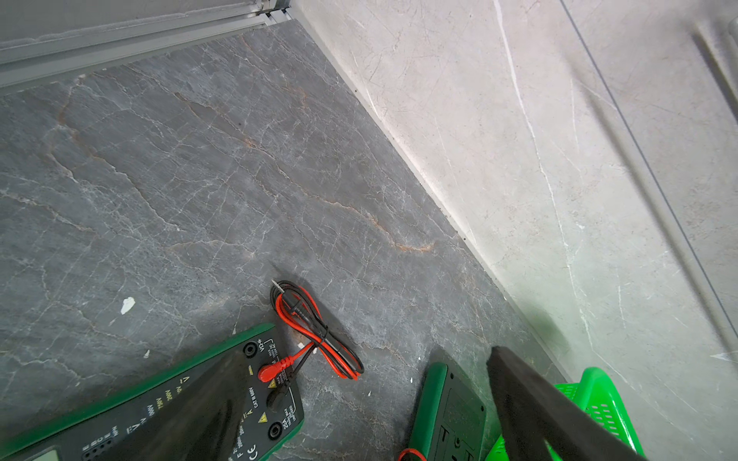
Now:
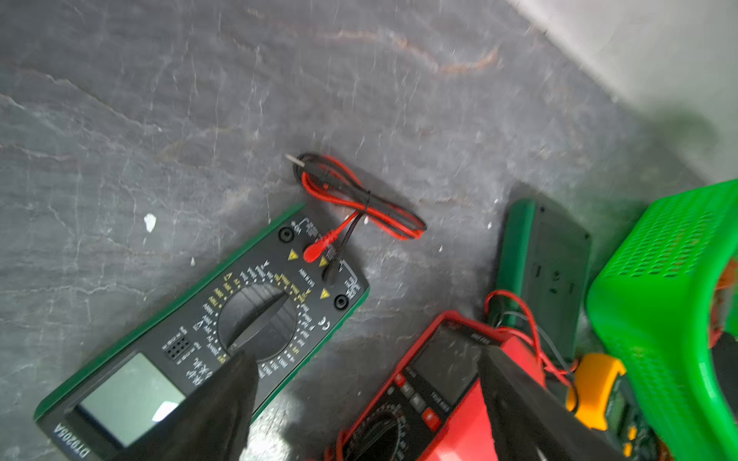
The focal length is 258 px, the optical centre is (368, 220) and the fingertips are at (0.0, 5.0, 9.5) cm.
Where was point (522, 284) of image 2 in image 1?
[430, 446]
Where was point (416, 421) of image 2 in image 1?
out of view
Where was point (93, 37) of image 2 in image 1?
[163, 153]
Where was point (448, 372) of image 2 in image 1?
out of view
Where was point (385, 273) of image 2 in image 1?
[317, 408]
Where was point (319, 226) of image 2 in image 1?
[279, 348]
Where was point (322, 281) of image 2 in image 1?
[265, 404]
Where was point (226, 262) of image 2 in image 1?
[187, 365]
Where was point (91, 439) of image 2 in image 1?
out of view
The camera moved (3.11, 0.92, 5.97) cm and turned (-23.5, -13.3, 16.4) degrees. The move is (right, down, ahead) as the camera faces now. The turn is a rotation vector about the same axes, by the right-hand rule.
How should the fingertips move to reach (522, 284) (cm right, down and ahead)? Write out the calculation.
In image 1: (430, 446)
Lens distortion: small
Without the rotation = (430, 446) rotated by (23.5, 13.3, -16.4) degrees = (519, 286)
Parallax in x = 519 - 522 = -3 px, too small to triangulate
Estimated depth: about 21.5 cm
Right of the camera: about 12.8 cm
Down from the camera: about 5.0 cm
Offset = (right, down, depth) - fingertips = (12.8, 5.0, 21.5) - (0.0, 5.0, 9.5) = (12.8, 0.0, 12.0) cm
Would the fingertips close on that exact spot? no
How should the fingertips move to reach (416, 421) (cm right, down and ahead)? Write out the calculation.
In image 1: out of view, so can't triangulate
Estimated depth: about 15.3 cm
Right of the camera: about 2.9 cm
Down from the camera: about 11.2 cm
Offset = (right, down, depth) - fingertips = (2.9, 11.2, 15.3) - (0.0, 5.0, 9.5) = (2.9, 6.2, 5.8) cm
Would the fingertips close on that exact spot? no
